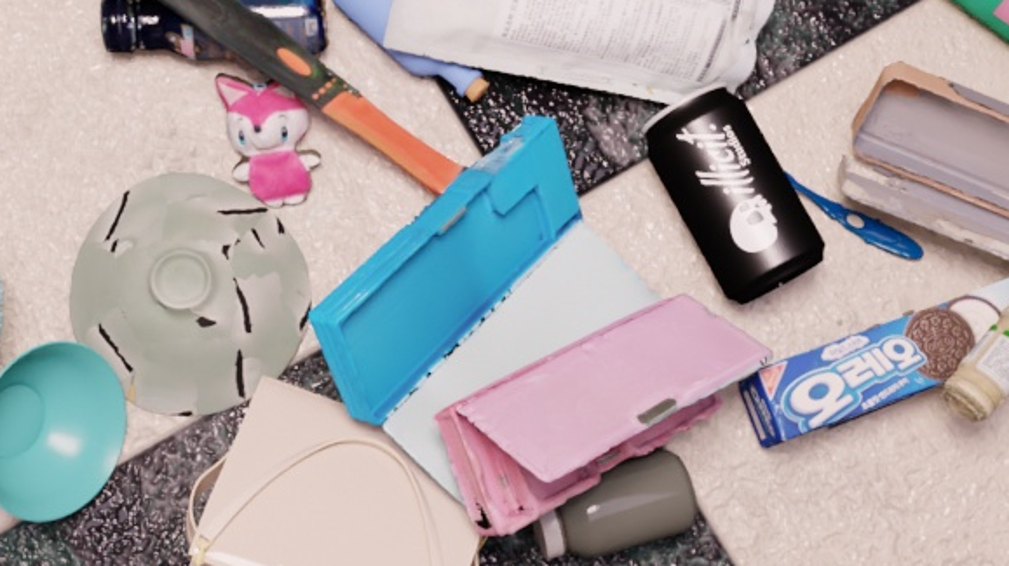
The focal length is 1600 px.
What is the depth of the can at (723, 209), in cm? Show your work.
Opposite edges: (681, 102), (784, 284)
Actual size ≈ 15.1 cm
Size in the image = √((784 - 681)² + (284 - 102)²) = 209 px
Depth = focal length × actual size / size in the image = 1600 × 15.1 / 209 = 115.6 cm
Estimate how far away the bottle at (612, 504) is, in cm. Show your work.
Opposite edges: (535, 536), (692, 484)
Actual size ≈ 11.5 cm
Size in the image = √((692 - 535)² + (536 - 484)²) = 165 px
Depth = focal length × actual size / size in the image = 1600 × 11.5 / 165 = 111.5 cm
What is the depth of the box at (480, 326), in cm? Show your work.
Opposite edges: (349, 415), (579, 203)
Actual size ≈ 21.3 cm
Size in the image = √((579 - 349)² + (415 - 203)²) = 313 px
Depth = focal length × actual size / size in the image = 1600 × 21.3 / 313 = 108.9 cm
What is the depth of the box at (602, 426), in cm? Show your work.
Opposite edges: (461, 499), (762, 345)
Actual size ≈ 22.2 cm
Size in the image = √((762 - 461)² + (499 - 345)²) = 338 px
Depth = focal length × actual size / size in the image = 1600 × 22.2 / 338 = 105.1 cm
